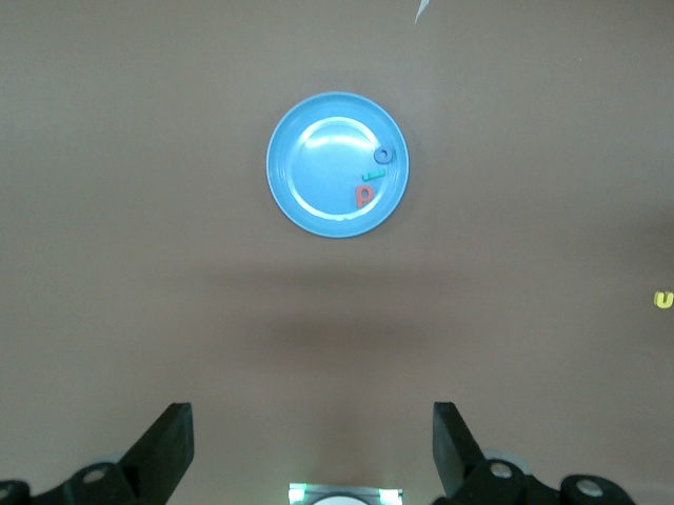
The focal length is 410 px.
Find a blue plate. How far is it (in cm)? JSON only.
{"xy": [338, 162], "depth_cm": 58.4}
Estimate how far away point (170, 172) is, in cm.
59.4
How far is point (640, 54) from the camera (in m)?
0.553
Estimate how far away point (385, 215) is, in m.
0.580
